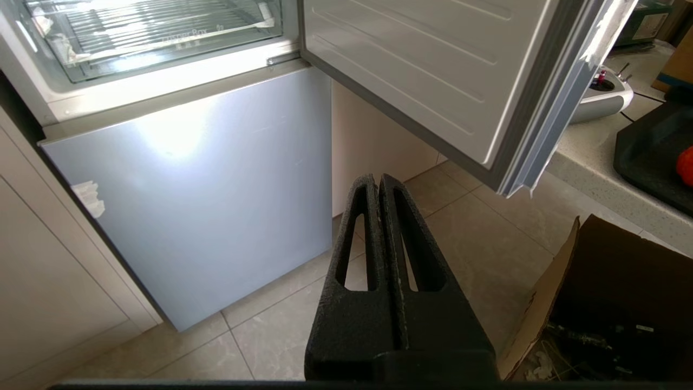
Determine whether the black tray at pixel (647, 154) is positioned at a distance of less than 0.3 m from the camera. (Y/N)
N
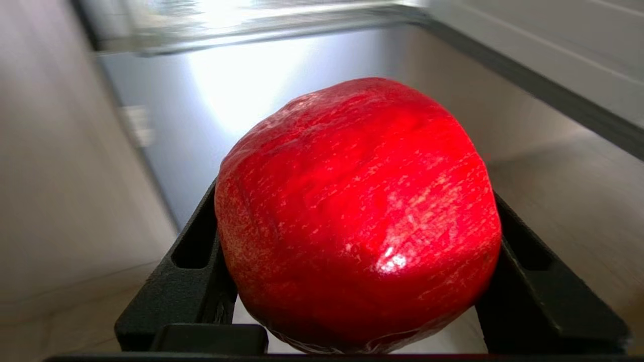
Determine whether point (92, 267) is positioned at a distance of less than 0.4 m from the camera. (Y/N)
N
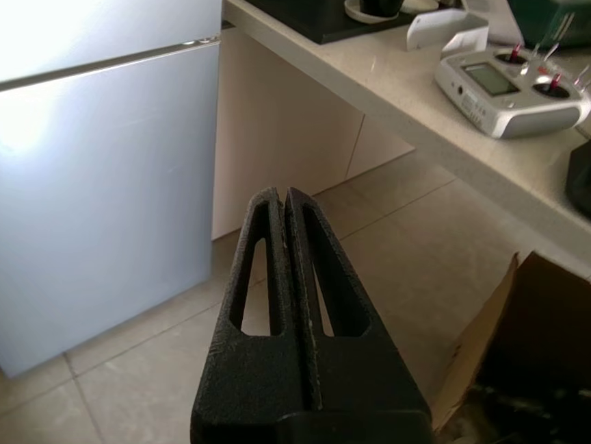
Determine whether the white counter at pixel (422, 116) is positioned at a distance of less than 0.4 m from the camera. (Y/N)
N
